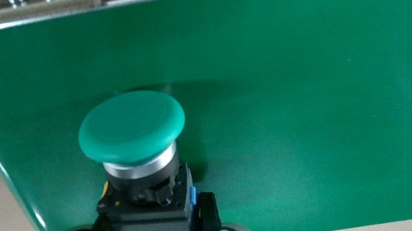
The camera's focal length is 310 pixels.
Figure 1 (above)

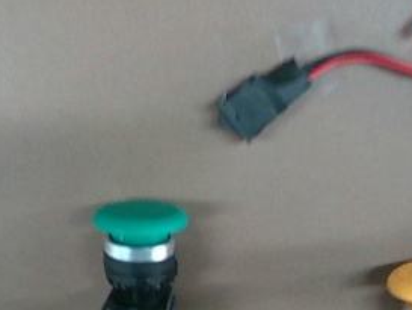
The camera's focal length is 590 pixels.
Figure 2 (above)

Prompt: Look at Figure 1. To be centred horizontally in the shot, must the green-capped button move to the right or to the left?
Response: right

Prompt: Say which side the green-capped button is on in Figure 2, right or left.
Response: left

